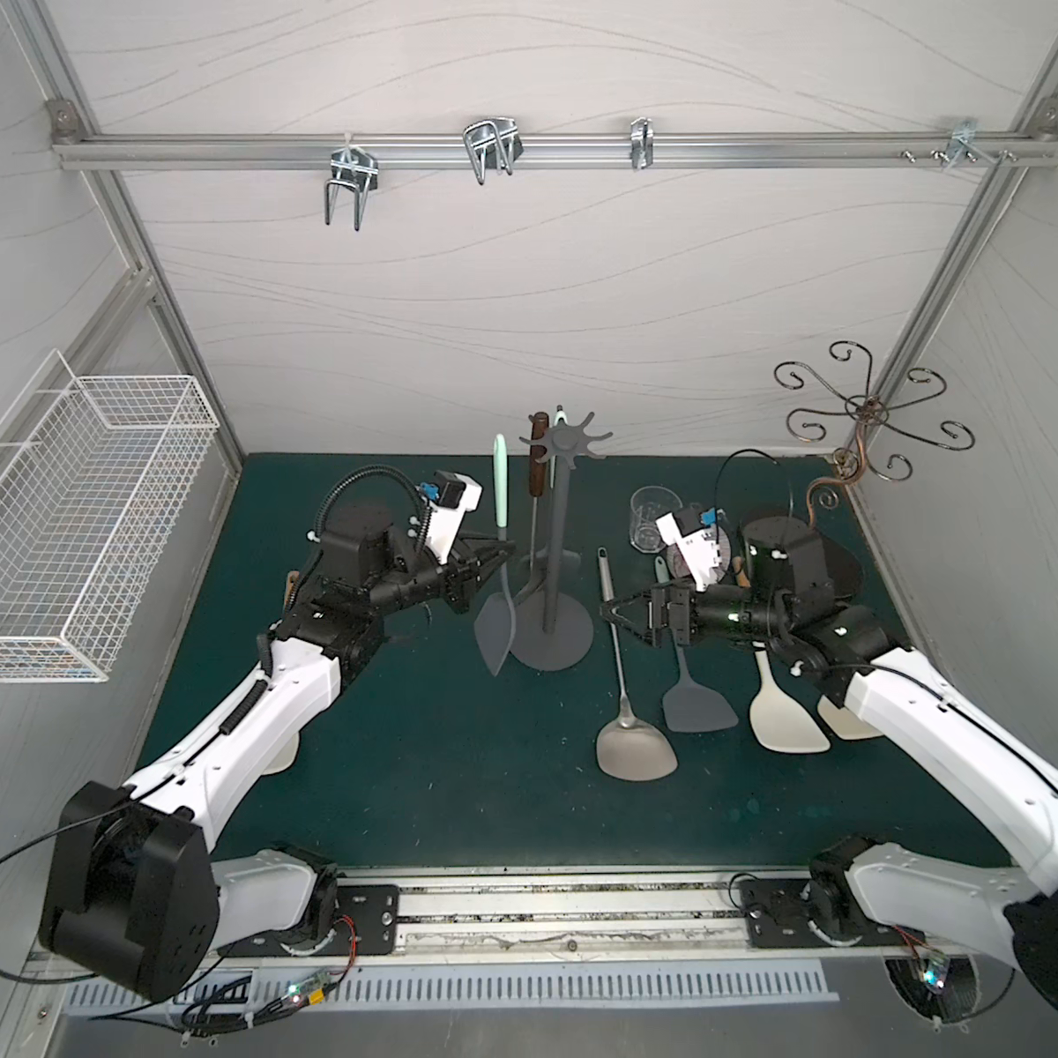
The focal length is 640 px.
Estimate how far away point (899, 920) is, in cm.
60.1
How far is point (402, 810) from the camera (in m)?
0.831
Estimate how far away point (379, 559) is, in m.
0.621
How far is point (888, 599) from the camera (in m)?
1.052
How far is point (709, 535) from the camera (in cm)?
69.0
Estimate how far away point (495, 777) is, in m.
0.861
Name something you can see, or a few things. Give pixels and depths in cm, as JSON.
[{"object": "steel turner metal handle", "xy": [624, 741], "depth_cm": 88.5}, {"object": "cream spatula wooden handle", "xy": [780, 722], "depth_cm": 88.3}, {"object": "grey turner mint handle", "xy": [689, 707], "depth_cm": 89.9}, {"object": "bronze scroll hook stand", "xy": [874, 413], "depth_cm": 85.3}, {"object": "dark brown handled utensil", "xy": [538, 420], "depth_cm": 70.8}, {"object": "grey utensil rack stand", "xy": [537, 620], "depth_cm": 99.4}]
